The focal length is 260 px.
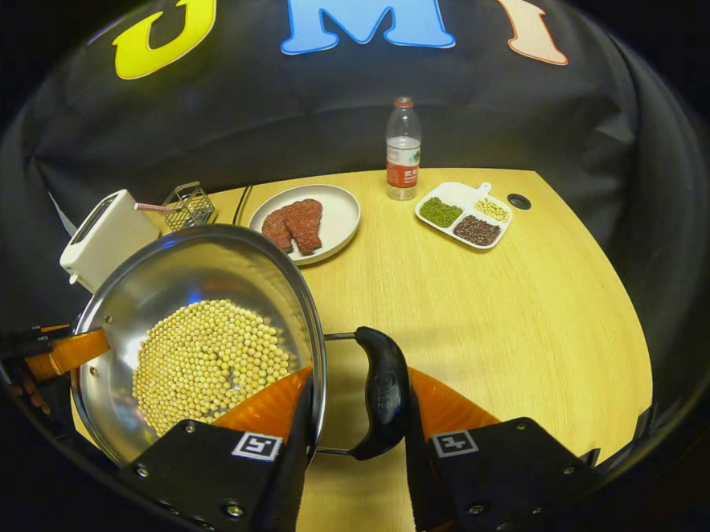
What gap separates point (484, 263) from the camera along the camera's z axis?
0.366 metres

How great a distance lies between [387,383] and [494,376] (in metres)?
0.231

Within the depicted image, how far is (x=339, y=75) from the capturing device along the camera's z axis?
371 mm

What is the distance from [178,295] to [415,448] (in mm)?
257

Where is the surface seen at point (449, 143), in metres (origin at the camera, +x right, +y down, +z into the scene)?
(0.219, -0.321, 0.504)

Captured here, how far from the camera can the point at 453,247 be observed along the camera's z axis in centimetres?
39.6

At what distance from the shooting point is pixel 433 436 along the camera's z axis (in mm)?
64

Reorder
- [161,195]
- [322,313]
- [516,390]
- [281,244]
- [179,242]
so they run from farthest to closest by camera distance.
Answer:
[161,195] → [281,244] → [322,313] → [516,390] → [179,242]

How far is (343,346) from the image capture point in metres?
0.305

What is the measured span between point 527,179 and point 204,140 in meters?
0.785

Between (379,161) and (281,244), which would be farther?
(379,161)

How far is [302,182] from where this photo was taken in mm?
571

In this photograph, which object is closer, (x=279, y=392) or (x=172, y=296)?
(x=279, y=392)

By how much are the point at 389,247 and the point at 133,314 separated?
0.379 m

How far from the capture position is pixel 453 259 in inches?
14.94

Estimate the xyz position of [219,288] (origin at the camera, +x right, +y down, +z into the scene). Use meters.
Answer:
(-0.128, 0.024, 0.219)

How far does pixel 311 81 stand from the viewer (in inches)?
14.94

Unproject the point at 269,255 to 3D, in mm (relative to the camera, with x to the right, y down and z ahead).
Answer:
(-57, -8, 167)

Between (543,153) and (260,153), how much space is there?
28.28 inches

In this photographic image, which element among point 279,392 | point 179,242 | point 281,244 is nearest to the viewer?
point 279,392

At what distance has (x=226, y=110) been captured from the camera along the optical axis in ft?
1.315

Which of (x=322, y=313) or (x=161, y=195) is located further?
(x=161, y=195)

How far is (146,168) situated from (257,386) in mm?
645
